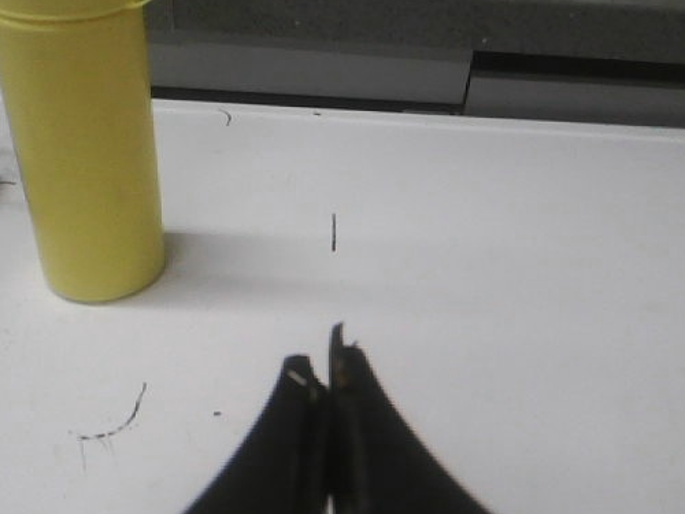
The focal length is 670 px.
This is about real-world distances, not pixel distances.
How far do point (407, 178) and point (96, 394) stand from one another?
246 mm

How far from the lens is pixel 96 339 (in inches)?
12.44

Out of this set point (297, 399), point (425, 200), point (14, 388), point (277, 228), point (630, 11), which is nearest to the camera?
point (297, 399)

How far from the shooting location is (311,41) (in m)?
0.493

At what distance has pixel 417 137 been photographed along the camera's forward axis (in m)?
0.498

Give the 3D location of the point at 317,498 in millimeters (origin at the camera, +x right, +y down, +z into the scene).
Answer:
(-3, 29, 83)

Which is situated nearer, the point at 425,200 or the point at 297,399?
the point at 297,399

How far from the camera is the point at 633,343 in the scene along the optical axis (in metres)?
0.341

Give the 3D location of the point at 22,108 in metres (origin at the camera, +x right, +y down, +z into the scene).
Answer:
(-0.131, -0.060, 0.269)

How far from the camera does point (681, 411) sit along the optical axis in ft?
1.014

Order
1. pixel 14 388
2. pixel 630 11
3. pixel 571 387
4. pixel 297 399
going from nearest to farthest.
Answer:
pixel 297 399
pixel 14 388
pixel 571 387
pixel 630 11

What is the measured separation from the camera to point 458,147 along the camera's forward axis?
49.1 cm

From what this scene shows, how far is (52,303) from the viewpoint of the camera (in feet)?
1.087

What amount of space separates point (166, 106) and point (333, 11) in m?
0.146

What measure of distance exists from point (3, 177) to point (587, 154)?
39.8cm

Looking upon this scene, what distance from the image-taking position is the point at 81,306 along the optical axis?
33.2cm

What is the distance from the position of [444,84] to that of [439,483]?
1.575 feet

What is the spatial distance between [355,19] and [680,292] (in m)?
0.276

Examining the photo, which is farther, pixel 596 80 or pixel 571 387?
pixel 596 80

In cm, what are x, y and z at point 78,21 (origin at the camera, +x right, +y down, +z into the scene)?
(-10.0, -8.9, 25.0)

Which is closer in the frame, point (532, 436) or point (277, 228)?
point (532, 436)

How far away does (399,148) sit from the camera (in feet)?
1.585

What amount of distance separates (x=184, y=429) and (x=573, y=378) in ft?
0.577
